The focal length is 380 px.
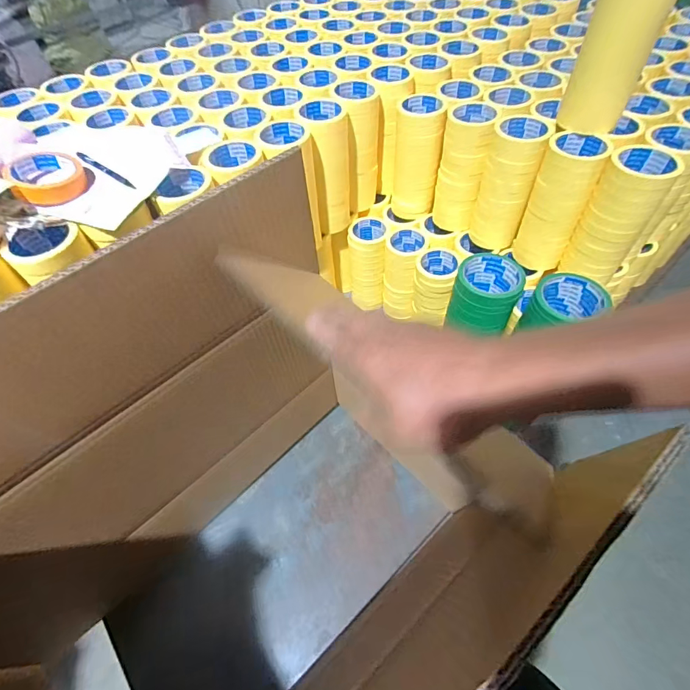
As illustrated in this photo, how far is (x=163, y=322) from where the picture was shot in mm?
376

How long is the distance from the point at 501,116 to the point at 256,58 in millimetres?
561

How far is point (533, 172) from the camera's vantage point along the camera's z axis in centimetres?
68.1

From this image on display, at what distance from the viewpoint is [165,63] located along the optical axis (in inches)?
34.30

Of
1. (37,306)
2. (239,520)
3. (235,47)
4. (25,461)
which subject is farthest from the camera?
(235,47)

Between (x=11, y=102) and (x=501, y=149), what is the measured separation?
101.0 cm

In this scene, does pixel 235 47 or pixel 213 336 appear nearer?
pixel 213 336

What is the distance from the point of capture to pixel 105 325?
1.100 ft

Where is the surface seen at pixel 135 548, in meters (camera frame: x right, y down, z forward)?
(-0.389, 0.378, 0.711)

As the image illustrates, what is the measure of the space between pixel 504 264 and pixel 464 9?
833mm

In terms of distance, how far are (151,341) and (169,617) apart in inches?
23.41

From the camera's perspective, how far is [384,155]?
863mm

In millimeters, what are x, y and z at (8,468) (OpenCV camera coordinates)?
(-318, 116, 362)

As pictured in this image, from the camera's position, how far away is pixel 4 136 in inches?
23.07

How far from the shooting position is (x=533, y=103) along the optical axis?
701 millimetres

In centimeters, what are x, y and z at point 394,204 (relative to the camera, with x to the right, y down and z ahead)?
(12.0, -33.9, 92.8)

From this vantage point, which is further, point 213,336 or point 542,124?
point 542,124

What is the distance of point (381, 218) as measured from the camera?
92.5cm

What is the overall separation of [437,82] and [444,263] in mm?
374

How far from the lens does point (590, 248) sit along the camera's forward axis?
700mm

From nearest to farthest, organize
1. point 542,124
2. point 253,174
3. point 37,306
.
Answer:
point 37,306 → point 253,174 → point 542,124

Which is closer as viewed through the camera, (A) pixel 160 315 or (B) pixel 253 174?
(B) pixel 253 174

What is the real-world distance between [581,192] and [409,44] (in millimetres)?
537
